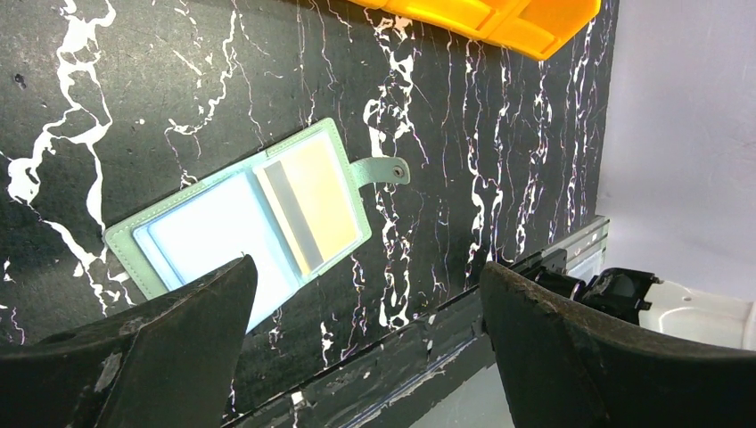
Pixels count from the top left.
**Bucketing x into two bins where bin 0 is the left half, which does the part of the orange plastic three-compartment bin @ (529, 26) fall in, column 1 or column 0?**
Column 1.

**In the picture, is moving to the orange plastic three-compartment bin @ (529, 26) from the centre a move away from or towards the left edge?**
Away from.

